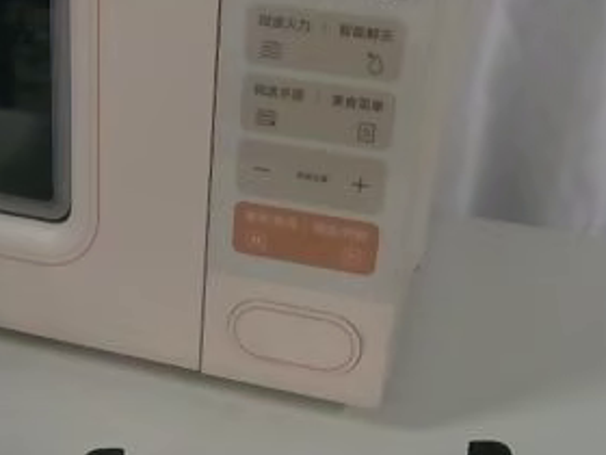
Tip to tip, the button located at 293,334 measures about 5.7 centimeters.
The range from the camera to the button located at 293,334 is 36.0 centimeters.
